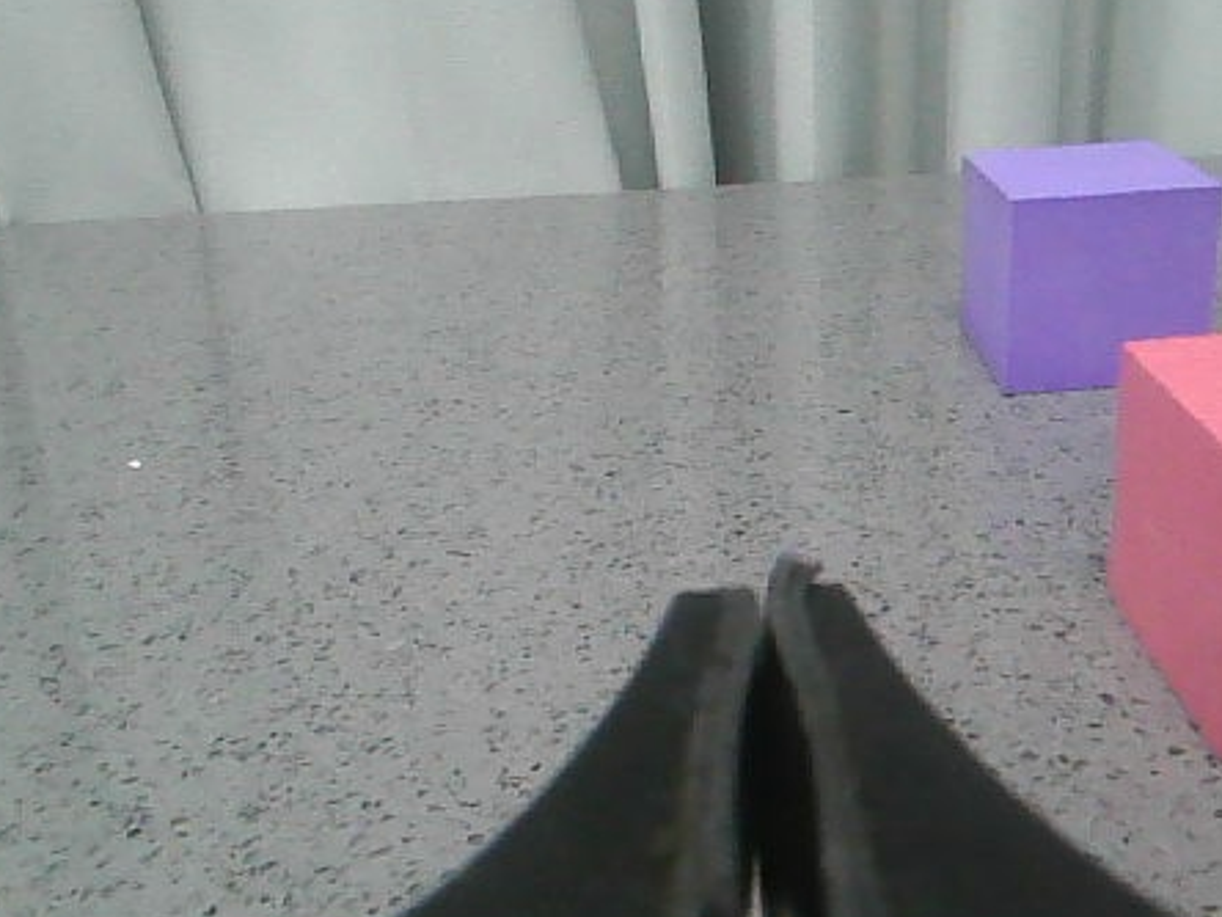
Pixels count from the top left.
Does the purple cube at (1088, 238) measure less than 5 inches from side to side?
yes
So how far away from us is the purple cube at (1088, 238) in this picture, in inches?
15.0 inches
